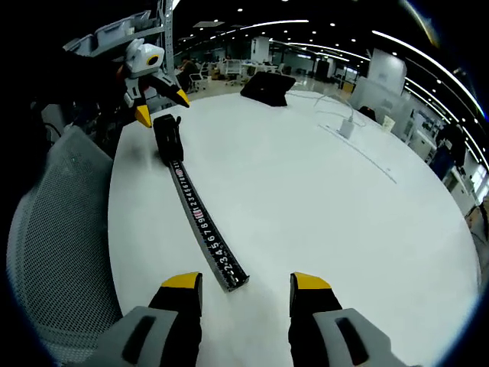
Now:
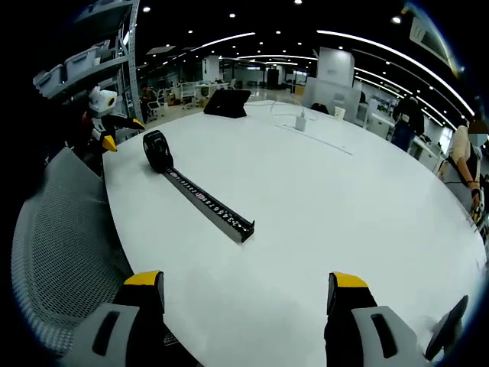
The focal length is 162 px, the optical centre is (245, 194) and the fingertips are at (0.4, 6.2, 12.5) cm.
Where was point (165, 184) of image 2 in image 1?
[168, 182]
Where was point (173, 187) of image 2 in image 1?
[174, 189]
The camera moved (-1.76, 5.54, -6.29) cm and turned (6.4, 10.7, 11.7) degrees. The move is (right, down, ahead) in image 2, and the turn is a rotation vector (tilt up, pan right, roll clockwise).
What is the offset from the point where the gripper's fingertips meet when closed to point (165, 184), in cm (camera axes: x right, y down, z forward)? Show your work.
Match in image 1: (168, 182)
Lens distortion: small
Without the rotation = (168, 182) rotated by (-6.4, -10.7, -11.7) degrees = (128, 221)
Shift in x = 128 - 165 = -37 px
Pixels from centre = 128 - 245 = -117 px
Depth = (focal length * move right - pixels from centre * move ahead) / shift = (162 * (-1.76) - (-117) * (-6.29)) / (-37) = (-285.12 - 735.93) / (-37) = -1021.05 / (-37) = 27.6 cm
Right of the camera ≈ -15.0 cm
Down from the camera ≈ -1.8 cm
Offset = (right, down, depth) - fingertips = (-15.0, -1.8, 27.6) - (0.4, 6.2, 12.5) = (-15.4, -8.0, 15.1) cm
Between the fingers? no
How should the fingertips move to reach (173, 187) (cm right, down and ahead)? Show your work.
Match in image 1: (174, 189)
Lens distortion: small
Without the rotation = (174, 189) rotated by (-6.4, -10.7, -11.7) degrees = (136, 227)
Shift in y = 227 - 187 = 40 px
Pixels from centre = 227 - 194 = 33 px
Depth = (focal length * move down - pixels from centre * move ahead) / shift = (162 * 5.54 - 33 * (-6.29)) / 40 = (897.48 - (-207.57)) / 40 = 1105.05 / 40 = 27.6 cm
Right of the camera ≈ -13.2 cm
Down from the camera ≈ -1.2 cm
Offset = (right, down, depth) - fingertips = (-13.2, -1.2, 27.6) - (0.4, 6.2, 12.5) = (-13.6, -7.4, 15.1) cm
Between the fingers? no
